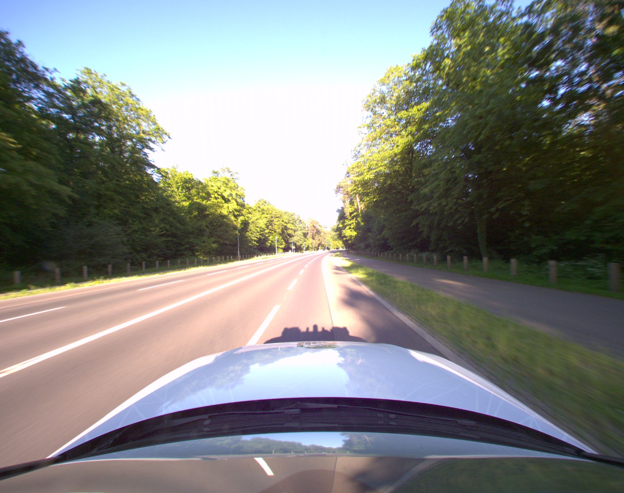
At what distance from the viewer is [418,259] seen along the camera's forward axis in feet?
64.0

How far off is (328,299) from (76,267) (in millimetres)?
18031

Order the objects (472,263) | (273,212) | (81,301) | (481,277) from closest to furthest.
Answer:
1. (81,301)
2. (481,277)
3. (472,263)
4. (273,212)

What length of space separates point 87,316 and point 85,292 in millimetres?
4923

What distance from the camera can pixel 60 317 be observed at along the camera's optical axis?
607 cm

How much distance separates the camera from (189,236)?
105ft

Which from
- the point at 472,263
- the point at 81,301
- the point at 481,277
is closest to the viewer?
the point at 81,301

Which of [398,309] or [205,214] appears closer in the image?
[398,309]

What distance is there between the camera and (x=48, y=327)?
515 cm

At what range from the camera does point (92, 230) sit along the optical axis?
17.4 metres

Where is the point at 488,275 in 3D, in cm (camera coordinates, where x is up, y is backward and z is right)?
(-129, -1099, 798)

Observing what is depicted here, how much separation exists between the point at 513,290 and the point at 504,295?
1.06 meters

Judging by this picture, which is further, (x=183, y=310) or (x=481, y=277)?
(x=481, y=277)

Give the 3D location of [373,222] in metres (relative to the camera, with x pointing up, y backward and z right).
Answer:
(3.97, -41.12, 10.42)

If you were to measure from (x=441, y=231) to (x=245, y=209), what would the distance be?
38.0 metres

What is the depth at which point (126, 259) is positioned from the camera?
22452mm

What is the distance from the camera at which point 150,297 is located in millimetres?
8292

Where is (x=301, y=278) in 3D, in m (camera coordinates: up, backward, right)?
(-1.69, -12.95, -0.56)

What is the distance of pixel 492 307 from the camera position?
590cm

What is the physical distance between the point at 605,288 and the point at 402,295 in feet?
18.5

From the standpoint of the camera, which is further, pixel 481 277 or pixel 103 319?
pixel 481 277

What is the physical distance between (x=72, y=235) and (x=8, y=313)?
13494 mm

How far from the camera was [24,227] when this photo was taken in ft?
50.7
